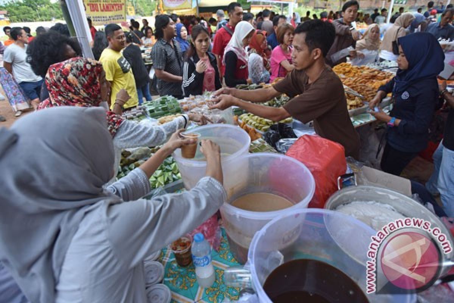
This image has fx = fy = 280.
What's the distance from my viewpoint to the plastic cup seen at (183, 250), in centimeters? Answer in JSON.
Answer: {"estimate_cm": 103.1}
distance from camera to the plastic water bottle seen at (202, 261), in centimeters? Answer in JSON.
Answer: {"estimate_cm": 95.2}
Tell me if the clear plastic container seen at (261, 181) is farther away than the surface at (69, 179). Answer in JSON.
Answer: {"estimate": true}
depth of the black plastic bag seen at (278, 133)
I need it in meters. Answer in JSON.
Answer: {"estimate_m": 1.871}
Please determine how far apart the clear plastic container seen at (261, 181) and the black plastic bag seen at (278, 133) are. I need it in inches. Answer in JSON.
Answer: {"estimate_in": 27.8}
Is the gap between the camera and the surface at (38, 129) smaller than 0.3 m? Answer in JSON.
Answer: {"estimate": false}
